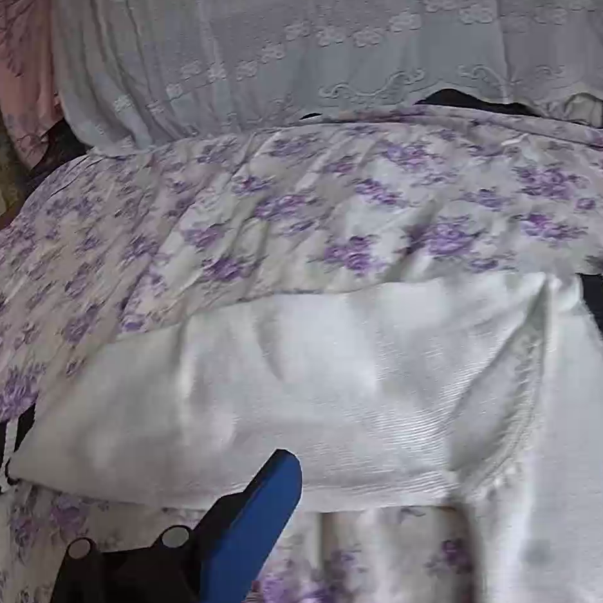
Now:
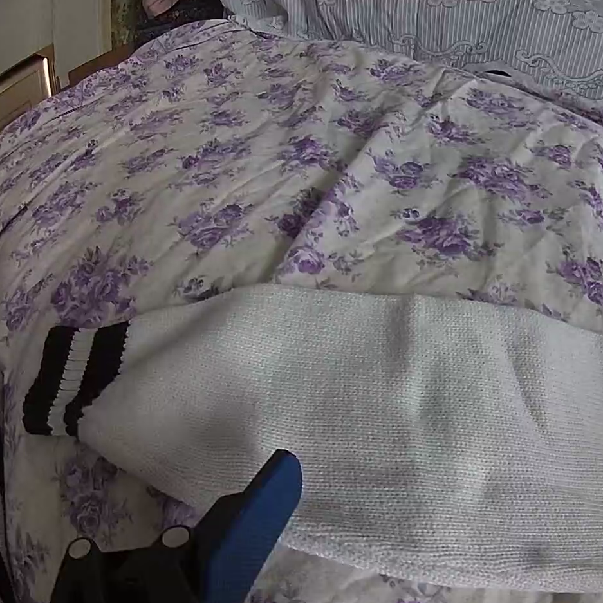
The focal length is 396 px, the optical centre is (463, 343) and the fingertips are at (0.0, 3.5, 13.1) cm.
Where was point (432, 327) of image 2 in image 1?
[199, 332]
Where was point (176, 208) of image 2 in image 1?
[59, 321]
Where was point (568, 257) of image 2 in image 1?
[330, 244]
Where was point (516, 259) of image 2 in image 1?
[278, 262]
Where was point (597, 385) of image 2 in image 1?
[347, 333]
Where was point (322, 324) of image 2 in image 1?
[134, 358]
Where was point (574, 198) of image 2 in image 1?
[346, 195]
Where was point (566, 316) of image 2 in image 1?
[320, 289]
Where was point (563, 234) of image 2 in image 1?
[329, 227]
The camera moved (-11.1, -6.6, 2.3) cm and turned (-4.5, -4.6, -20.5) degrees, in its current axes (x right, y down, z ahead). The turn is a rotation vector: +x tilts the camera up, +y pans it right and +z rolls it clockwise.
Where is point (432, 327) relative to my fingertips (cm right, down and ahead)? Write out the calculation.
Match in image 1: (199, 332)
Lens distortion: too large to triangulate
Depth by eye ≈ 18.0 cm
Right of the camera = (x - centre x) · depth / focal length = (432 - 463) · 18.0 / 396 = -1.4 cm
Down from the camera = (y - centre y) · depth / focal length = (327 - 343) · 18.0 / 396 = -0.7 cm
From the fingertips = (right, down, depth) - fingertips = (-1.4, -0.7, 18.0) - (0.0, 3.5, 13.1) = (-1.4, -4.2, 4.9) cm
Between the fingers? no
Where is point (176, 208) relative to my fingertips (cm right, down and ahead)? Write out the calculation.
Match in image 1: (59, 321)
Lens distortion: too large to triangulate
Depth by eye ≈ 20.5 cm
Right of the camera ≈ -19.5 cm
Down from the camera ≈ -9.2 cm
From the fingertips = (right, down, depth) - fingertips = (-19.5, -9.2, 20.5) - (0.0, 3.5, 13.1) = (-19.5, -12.7, 7.4) cm
Between the fingers? no
